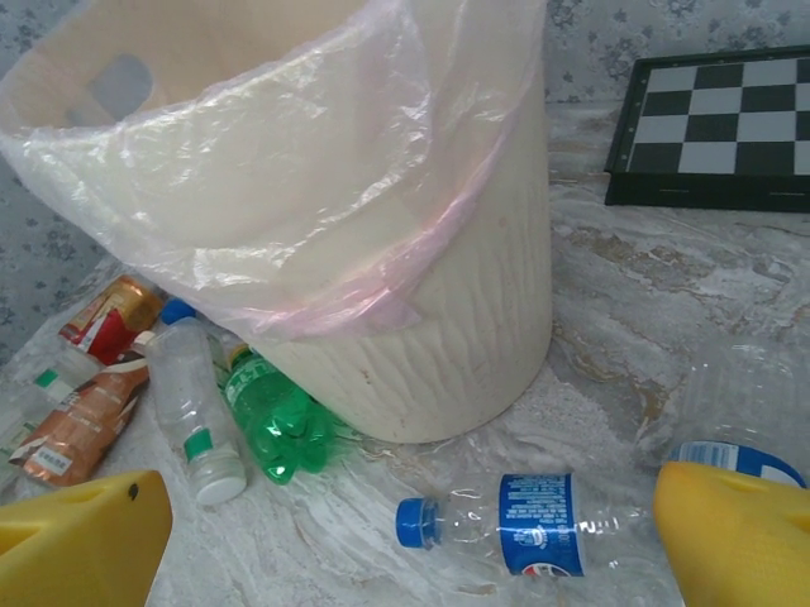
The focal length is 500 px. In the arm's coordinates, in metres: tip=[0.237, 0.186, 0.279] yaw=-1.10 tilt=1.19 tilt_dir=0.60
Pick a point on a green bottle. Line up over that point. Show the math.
Green bottle: at (272, 417)
Spot straight below the gripper: below the image
Offset right in the image ≈ -0.169 m
Offset up in the image ≈ 0.146 m
Image right, in the arm's axes = (cos(yaw), sin(yaw)) = (cos(-1.10), sin(-1.10)) = (0.454, -0.891)
Image up, in the arm's axes = (-sin(yaw), cos(yaw)) = (0.891, 0.454)
Move = offset right · image right + offset up · image up = -0.169 · (0.454, -0.891) + 0.146 · (0.891, 0.454) = (0.053, 0.217) m
New position = tip + move = (0.237, 0.186) + (0.053, 0.217) = (0.290, 0.403) m
Distance to move = √(0.053² + 0.217²) = 0.223 m
Already lined up (within 0.02 m)? 0.223 ≥ 0.02, so no
